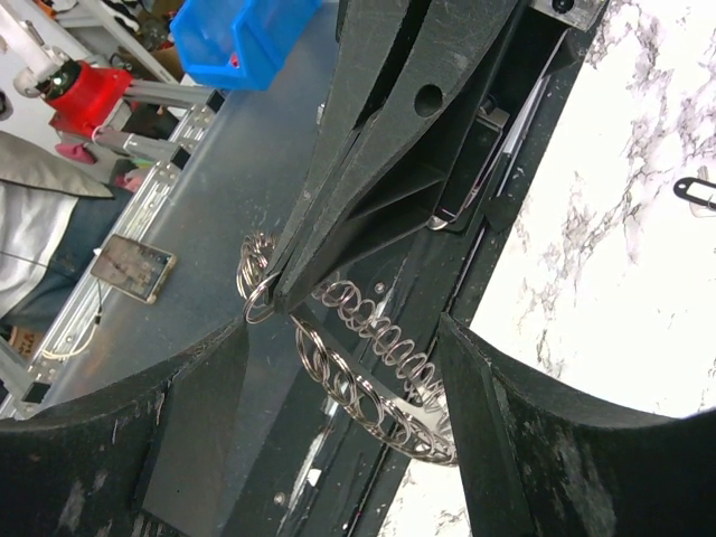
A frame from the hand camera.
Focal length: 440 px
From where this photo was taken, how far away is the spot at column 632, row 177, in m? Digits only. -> 0.426
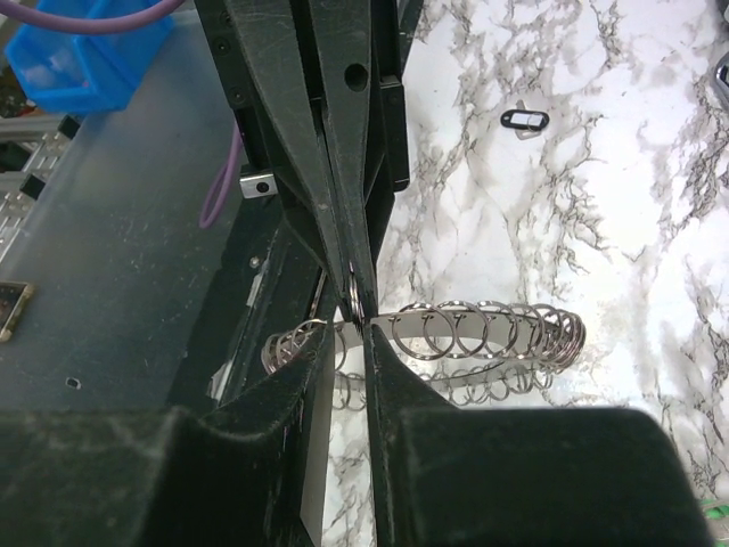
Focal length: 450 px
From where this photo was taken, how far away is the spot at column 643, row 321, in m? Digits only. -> 0.341
